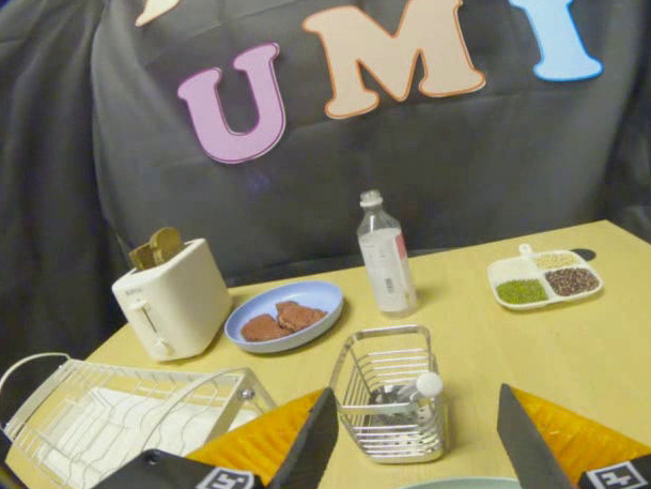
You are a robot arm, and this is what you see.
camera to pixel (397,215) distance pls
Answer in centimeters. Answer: 78.8 centimeters
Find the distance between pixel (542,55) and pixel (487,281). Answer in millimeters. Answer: 614 millimeters
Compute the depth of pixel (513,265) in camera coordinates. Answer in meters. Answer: 0.511 meters
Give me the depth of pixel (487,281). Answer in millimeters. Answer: 510 millimeters
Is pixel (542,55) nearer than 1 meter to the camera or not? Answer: yep
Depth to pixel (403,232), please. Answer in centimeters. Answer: 79.8 centimeters
